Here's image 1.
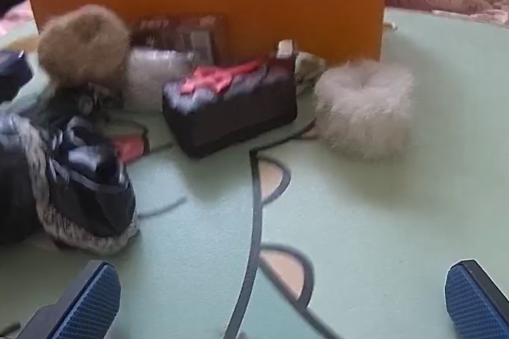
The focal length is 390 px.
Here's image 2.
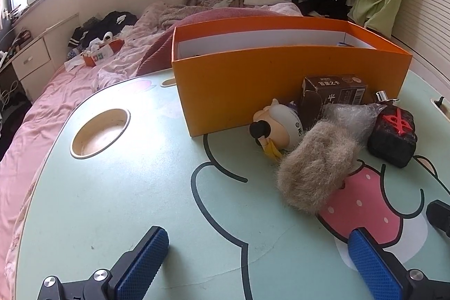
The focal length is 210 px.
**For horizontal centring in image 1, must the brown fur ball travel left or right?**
right

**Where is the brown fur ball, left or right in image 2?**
right

